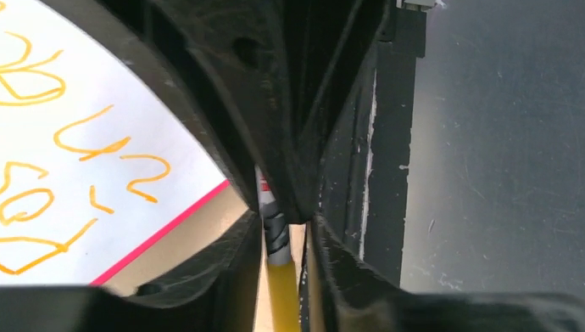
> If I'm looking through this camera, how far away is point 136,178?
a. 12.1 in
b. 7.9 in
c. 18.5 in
a.
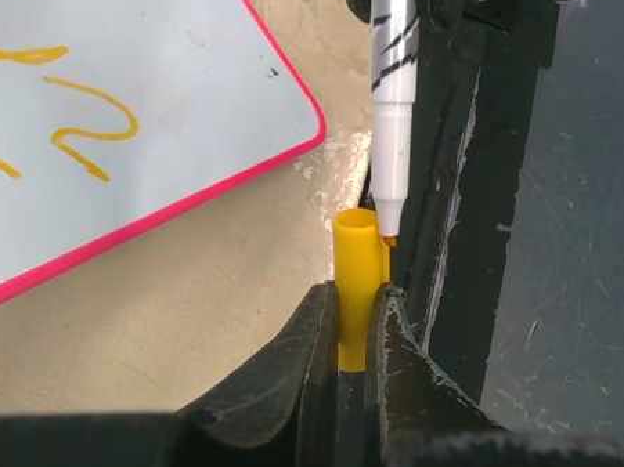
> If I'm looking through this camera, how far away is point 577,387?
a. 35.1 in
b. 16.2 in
b.
